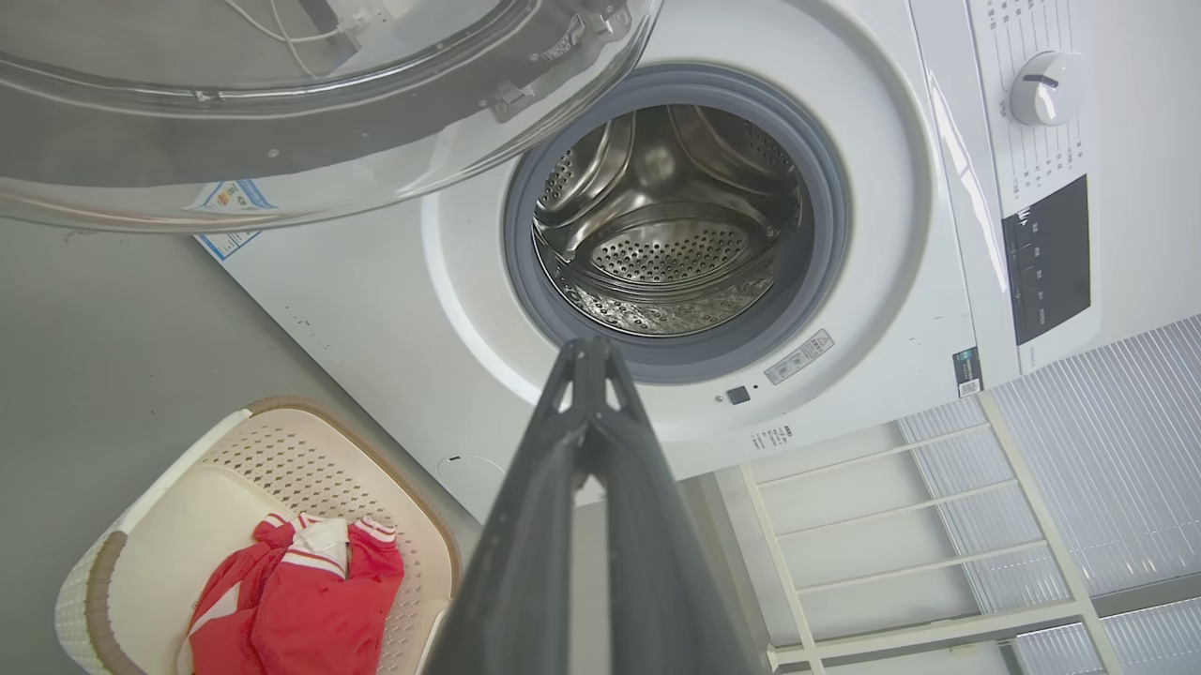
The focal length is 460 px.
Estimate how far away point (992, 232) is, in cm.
41.8
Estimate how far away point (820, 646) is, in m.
1.785
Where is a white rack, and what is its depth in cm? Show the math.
Pixel: (973, 629)
Edges: (791, 612), (1057, 531)
Span in the image = √((1057 − 791)² + (612 − 531)²) = 278 px
Actual span ≈ 98.2 cm
Distance from the camera = focal length × actual span ÷ span in the image = 460 × 98.2 ÷ 278 = 162.5 cm
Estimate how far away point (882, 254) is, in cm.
44.7
